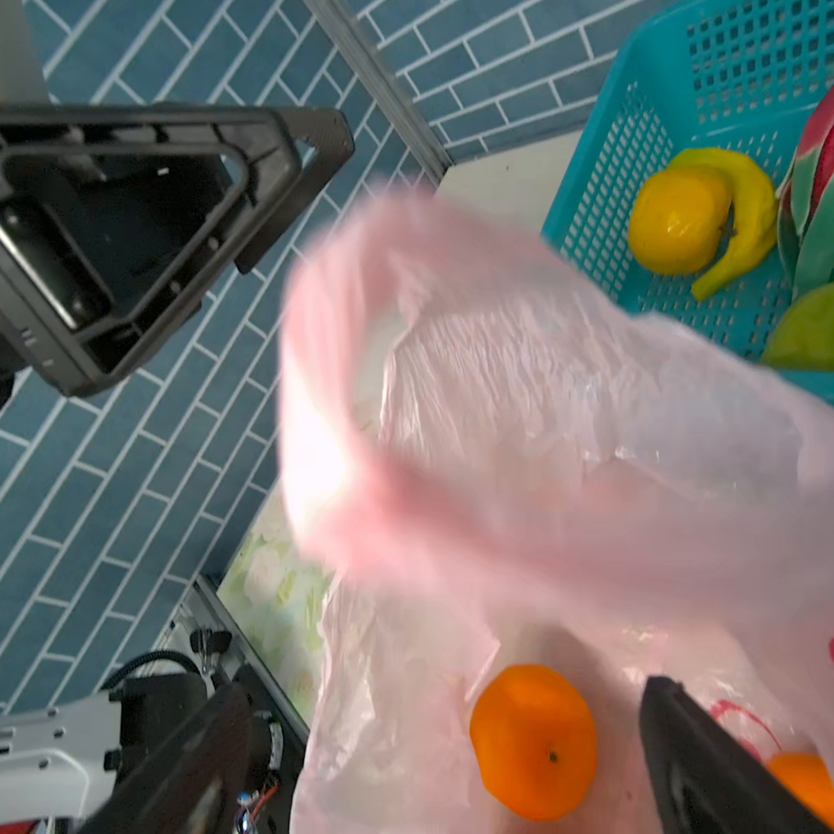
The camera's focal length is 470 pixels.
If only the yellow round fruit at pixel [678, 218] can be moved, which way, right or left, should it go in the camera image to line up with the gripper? left
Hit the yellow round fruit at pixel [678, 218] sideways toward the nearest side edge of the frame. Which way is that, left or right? right
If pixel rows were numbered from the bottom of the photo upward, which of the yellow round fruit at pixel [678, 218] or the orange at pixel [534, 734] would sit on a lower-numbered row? the orange
